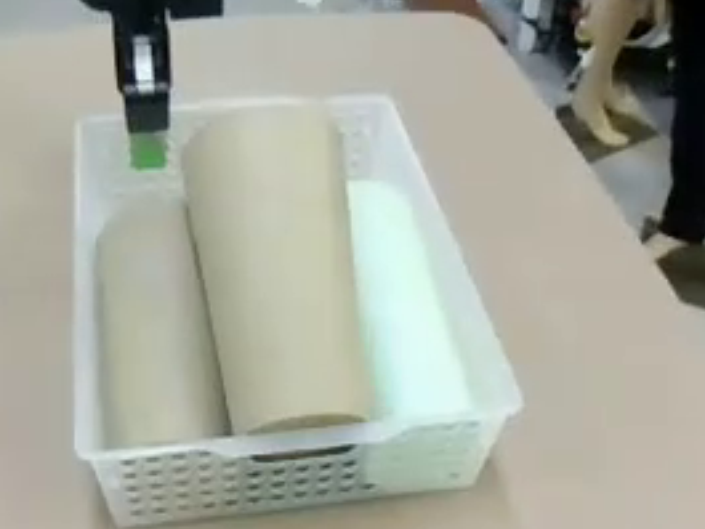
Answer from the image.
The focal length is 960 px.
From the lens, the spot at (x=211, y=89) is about 0.882 meters away.
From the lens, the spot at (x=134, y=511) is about 0.459 meters away.
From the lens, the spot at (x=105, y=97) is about 0.867 meters away.
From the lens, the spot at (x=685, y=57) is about 2.026 meters away.
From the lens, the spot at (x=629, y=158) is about 2.687 meters away.
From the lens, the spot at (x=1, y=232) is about 0.681 meters away.
